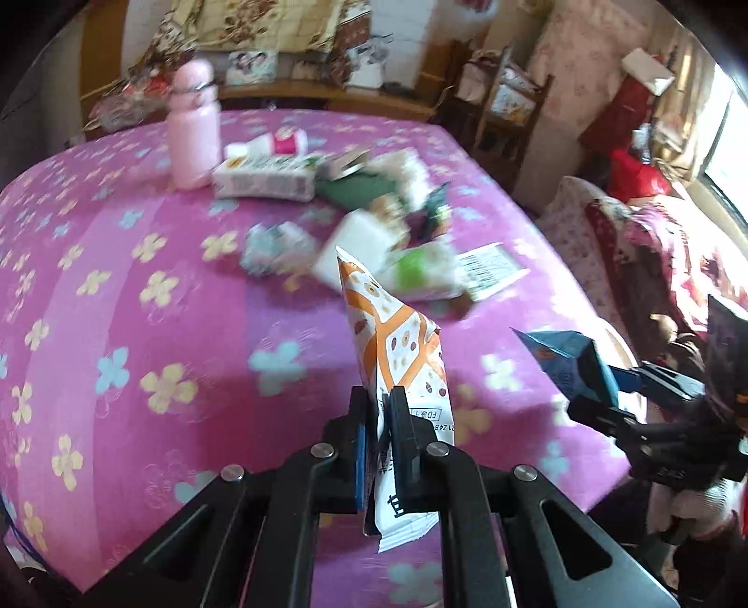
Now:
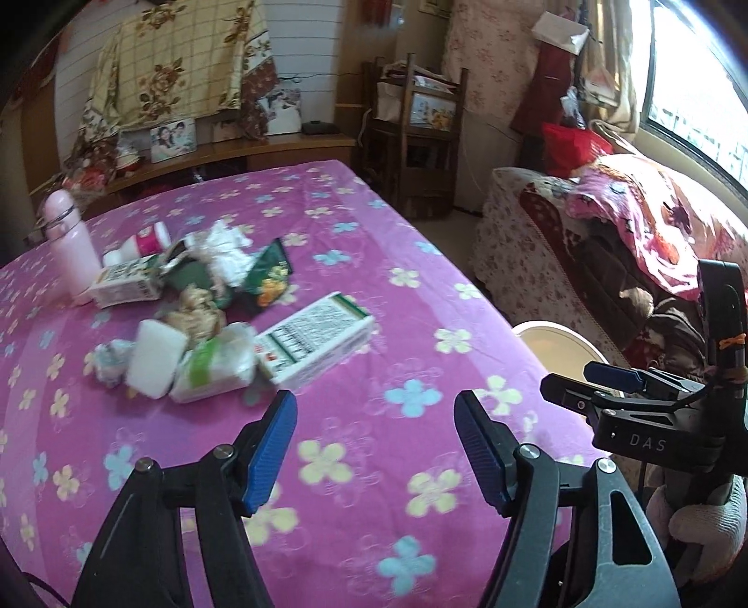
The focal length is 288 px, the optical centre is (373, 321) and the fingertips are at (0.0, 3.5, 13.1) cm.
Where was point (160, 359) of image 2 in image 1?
[368, 253]
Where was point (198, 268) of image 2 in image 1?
[382, 183]
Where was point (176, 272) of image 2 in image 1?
[344, 181]
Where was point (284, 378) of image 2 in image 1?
[484, 298]
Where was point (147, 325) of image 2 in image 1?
[358, 216]
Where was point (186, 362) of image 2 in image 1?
[386, 264]
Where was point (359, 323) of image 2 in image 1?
[520, 272]
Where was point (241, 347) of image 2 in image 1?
[454, 262]
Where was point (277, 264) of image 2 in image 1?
[445, 204]
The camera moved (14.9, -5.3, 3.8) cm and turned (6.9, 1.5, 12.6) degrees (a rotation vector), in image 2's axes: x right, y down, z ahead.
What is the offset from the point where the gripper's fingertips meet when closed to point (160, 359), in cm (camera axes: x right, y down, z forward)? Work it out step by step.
Match in image 1: (368, 253)
Lens distortion: too large to triangulate
Depth by eye ≈ 17.7 cm
Right of the camera ≈ -16.6 cm
Down from the camera ≈ 2.9 cm
Offset = (right, down, depth) − fingertips = (-16.6, 2.9, 17.7) − (0.0, 3.5, 13.1) = (-16.6, -0.6, 4.6) cm
Between the fingers? no
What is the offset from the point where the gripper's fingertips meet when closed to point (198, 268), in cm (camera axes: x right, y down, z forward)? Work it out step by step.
Match in image 1: (382, 183)
Lens distortion: too large to triangulate
Depth by eye ≈ 25.0 cm
Right of the camera ≈ -17.8 cm
Down from the camera ≈ -5.4 cm
Offset = (right, down, depth) − fingertips = (-17.8, -5.4, 25.0) − (0.0, 3.5, 13.1) = (-17.8, -8.9, 11.9) cm
Between the fingers? no
